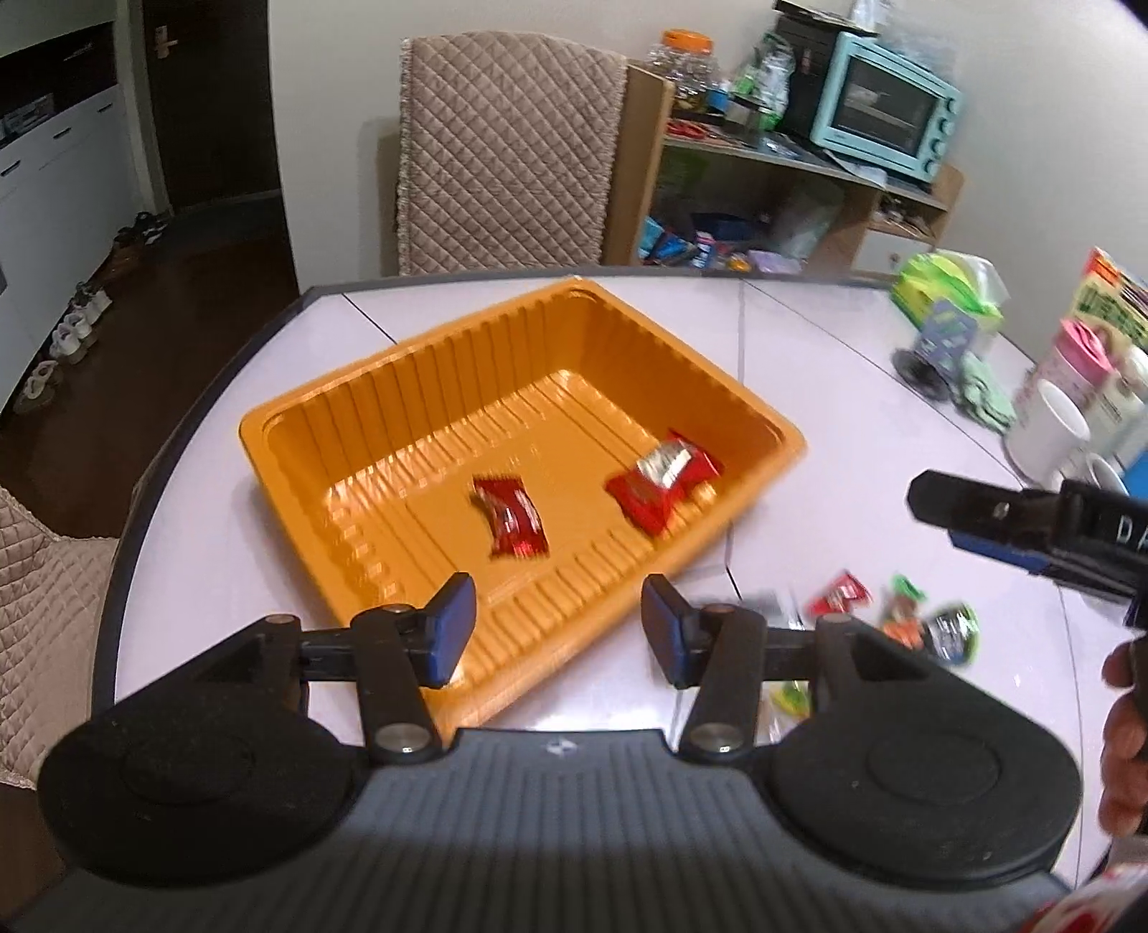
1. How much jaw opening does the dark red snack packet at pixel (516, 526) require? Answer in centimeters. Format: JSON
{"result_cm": 2.8}
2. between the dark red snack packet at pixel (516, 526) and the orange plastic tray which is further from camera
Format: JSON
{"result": "orange plastic tray"}
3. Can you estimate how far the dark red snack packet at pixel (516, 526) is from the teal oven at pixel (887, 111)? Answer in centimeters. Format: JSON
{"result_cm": 134.2}
